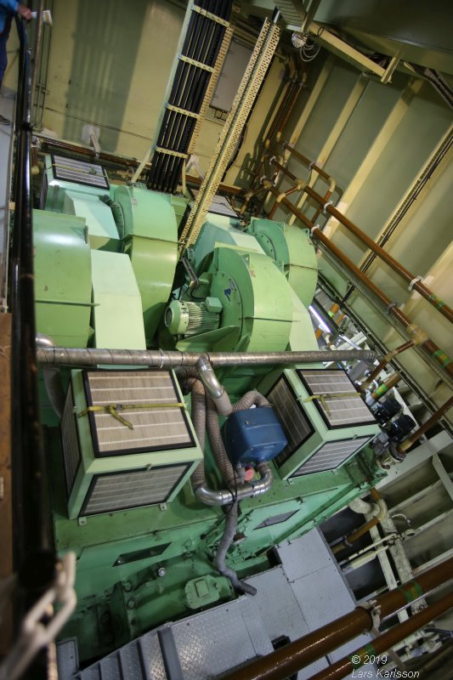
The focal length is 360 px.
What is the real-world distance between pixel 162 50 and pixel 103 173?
3.40 m

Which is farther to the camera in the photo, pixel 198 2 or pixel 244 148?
pixel 244 148

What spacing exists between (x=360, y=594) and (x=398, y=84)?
7716 millimetres

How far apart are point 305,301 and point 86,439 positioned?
3.76 meters

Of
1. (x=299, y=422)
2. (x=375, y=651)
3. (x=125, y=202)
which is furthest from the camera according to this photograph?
(x=125, y=202)

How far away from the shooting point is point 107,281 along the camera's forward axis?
2912 mm

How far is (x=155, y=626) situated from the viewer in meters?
3.35

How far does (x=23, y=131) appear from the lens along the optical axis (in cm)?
169

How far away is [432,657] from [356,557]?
4.35 feet

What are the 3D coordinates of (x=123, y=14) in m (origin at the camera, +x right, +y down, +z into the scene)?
(-1.72, -5.45, 5.99)

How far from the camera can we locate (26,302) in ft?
2.91

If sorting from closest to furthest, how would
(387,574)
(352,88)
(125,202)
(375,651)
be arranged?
(375,651), (125,202), (387,574), (352,88)

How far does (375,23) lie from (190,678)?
6448 millimetres

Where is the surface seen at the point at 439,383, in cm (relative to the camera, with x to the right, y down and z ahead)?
(279, 57, 467)

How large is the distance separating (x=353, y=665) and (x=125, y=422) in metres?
1.54

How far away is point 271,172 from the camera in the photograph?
8289 millimetres

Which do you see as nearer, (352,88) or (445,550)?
(445,550)

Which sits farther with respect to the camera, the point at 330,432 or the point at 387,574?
the point at 387,574

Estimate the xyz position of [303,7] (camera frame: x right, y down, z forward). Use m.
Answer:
(0.85, -3.65, 3.92)

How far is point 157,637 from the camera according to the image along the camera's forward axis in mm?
2990

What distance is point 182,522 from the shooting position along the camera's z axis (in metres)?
2.68

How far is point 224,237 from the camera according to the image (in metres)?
4.64

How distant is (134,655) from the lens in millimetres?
2873
